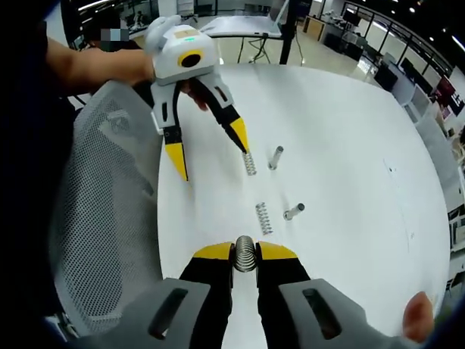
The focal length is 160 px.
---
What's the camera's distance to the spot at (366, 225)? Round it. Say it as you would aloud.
nine inches
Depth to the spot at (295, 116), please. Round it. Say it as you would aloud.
fourteen inches
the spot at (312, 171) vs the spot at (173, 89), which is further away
the spot at (312, 171)
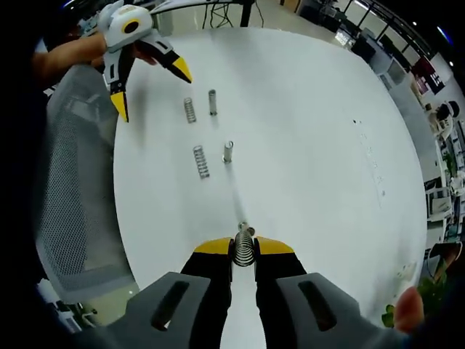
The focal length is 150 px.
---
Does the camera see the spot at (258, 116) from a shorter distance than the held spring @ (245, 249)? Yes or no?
no
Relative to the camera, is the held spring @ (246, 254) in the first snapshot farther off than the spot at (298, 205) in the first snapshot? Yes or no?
no
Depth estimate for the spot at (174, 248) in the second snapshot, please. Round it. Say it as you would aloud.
eight inches
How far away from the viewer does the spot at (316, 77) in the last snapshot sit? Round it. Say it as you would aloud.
fourteen inches
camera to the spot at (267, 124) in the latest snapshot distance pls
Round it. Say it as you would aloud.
eleven inches
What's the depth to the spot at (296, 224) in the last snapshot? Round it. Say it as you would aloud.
nine inches
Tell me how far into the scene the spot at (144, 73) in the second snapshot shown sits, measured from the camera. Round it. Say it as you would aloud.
eleven inches
